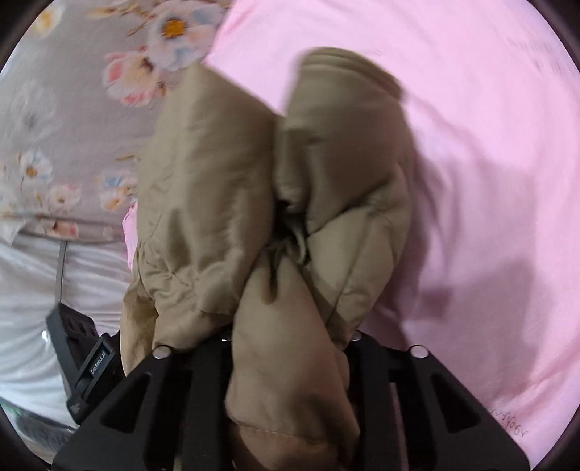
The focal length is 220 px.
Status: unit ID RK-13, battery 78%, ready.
Input: Camera-wise, the surface at (x=432, y=196) or the surface at (x=381, y=200), which is closer?
Output: The surface at (x=381, y=200) is the nearer one.
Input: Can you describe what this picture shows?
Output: A close view from a gripper's camera shows a bunched-up piece of olive-tan fabric in front of the dark gripper fingers, with pink cloth and a pale floral fabric behind it.
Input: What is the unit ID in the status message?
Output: RK-13
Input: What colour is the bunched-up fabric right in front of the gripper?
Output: Olive tan
Input: what is distance of the surface at (x=331, y=257) to the camera
Output: Estimated at 2.9 inches.
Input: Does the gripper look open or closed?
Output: The gripper looks partly open, with its two dark fingers apart and the cloth bunched up around them.
Input: How much larger is the depth of the surface at (x=408, y=110) than that of the pink sheet located at (x=471, y=181)?
Output: by 1.0 inches
Input: In this image, is the surface at (x=442, y=190) over 8 inches away from the camera?
Output: no
